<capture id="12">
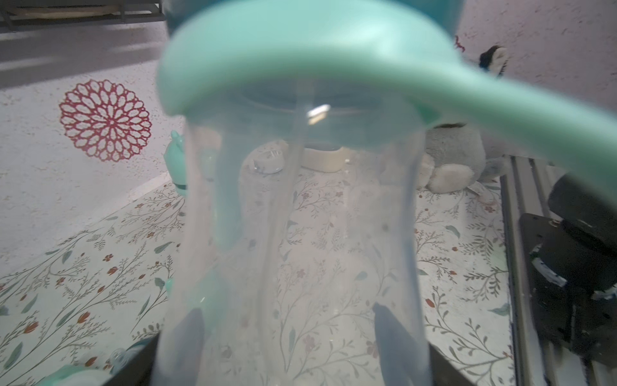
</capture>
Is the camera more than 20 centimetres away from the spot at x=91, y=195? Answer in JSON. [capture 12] {"estimate": true}
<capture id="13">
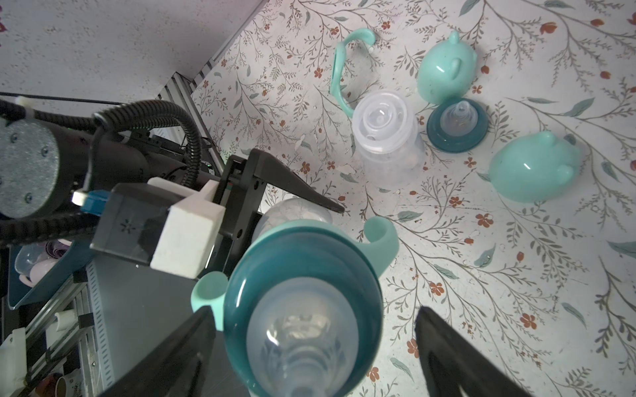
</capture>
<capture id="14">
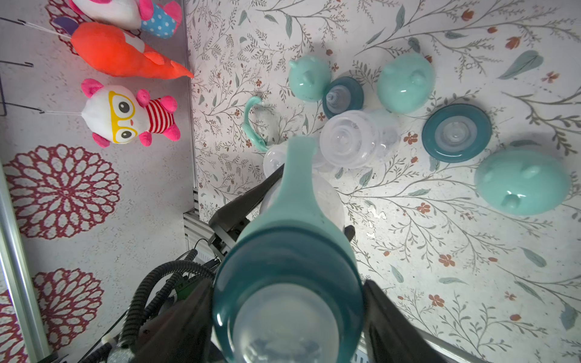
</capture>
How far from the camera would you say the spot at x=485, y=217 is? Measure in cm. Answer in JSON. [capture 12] {"estimate_cm": 36}
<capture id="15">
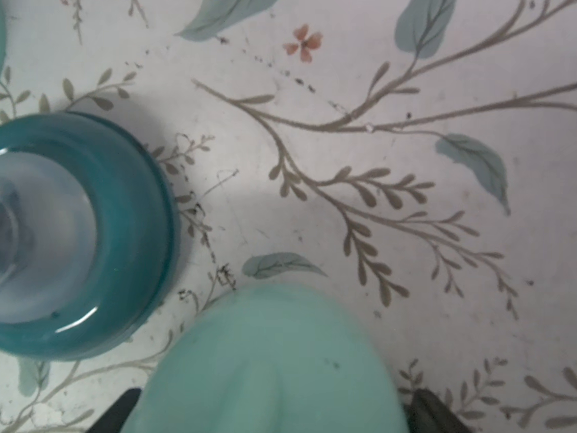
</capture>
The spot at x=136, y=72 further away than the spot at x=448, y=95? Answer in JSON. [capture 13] {"estimate": true}
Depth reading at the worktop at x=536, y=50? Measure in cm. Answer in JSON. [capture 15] {"estimate_cm": 10}
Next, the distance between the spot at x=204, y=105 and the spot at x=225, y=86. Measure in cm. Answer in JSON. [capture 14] {"estimate_cm": 10}
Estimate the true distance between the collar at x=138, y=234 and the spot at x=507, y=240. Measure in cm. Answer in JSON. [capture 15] {"estimate_cm": 10}
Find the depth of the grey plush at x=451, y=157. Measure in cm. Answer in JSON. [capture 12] {"estimate_cm": 39}
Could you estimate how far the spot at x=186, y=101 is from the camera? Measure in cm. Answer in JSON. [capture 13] {"estimate_cm": 54}
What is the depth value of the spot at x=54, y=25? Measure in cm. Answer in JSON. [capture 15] {"estimate_cm": 11}
